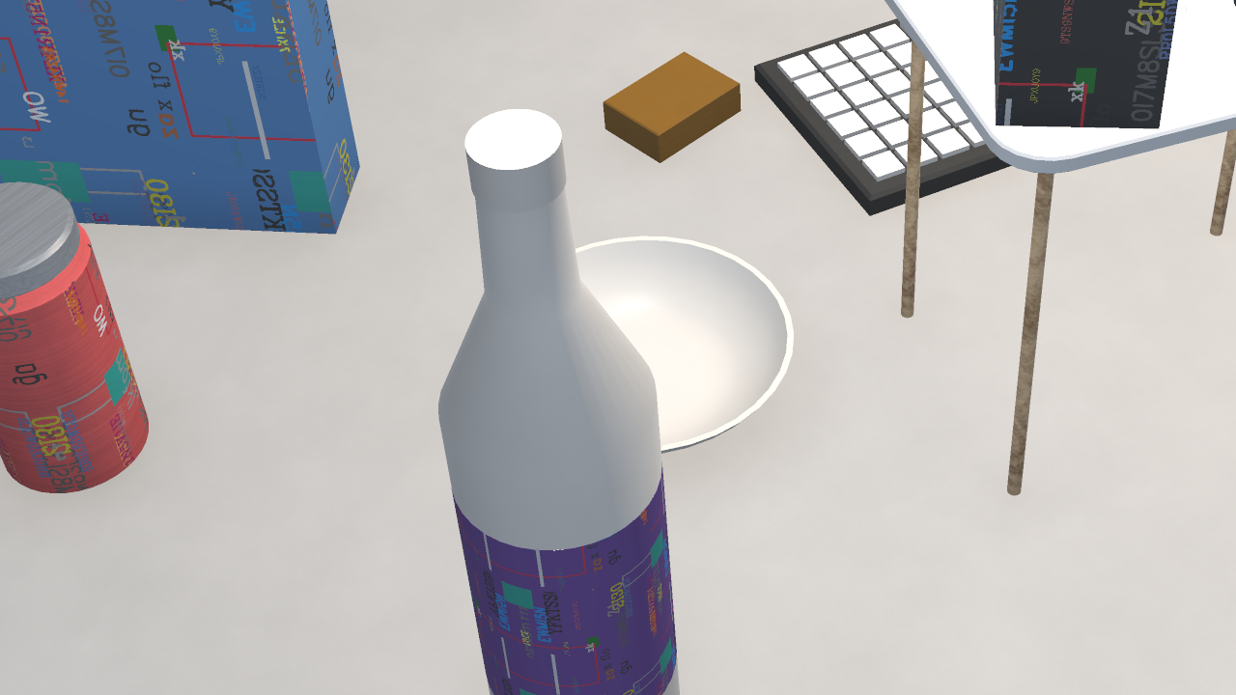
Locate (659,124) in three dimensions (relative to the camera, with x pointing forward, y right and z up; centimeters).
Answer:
(108.6, 2.2, 11.8)

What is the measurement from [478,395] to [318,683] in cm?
23.3

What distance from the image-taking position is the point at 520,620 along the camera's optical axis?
0.74m

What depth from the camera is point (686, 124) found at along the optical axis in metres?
1.09

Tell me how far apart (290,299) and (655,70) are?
0.784 feet

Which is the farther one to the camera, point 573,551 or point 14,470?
point 14,470

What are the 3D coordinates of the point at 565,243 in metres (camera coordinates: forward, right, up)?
(0.654, -0.017, 0.033)

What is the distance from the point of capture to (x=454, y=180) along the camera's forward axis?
1095 millimetres

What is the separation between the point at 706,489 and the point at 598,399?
0.829 feet

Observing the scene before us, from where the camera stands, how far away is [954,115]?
3.542 feet

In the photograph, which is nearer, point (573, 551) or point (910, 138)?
point (573, 551)

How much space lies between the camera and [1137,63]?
75.1cm

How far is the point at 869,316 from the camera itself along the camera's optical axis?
100.0 centimetres

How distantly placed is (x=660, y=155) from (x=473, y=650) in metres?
0.33

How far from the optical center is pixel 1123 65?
0.75m

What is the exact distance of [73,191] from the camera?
107.4 centimetres

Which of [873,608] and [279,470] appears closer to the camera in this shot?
[873,608]
